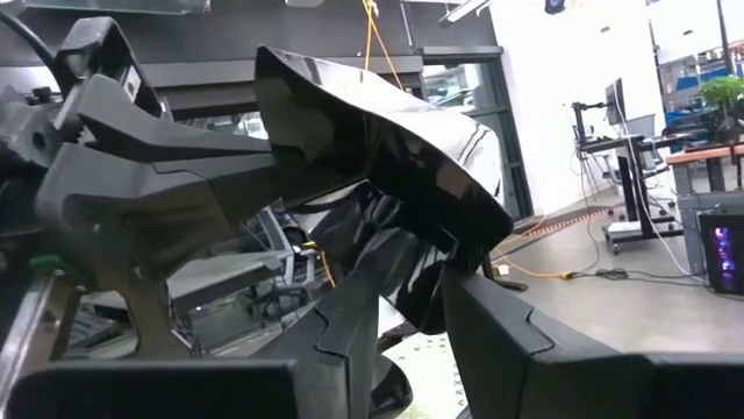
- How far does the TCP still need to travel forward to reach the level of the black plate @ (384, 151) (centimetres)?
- 1.9 centimetres more.
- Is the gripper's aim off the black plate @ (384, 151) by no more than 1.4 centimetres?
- no
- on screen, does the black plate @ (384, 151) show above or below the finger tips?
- The black plate @ (384, 151) appears above the finger tips in the camera image.
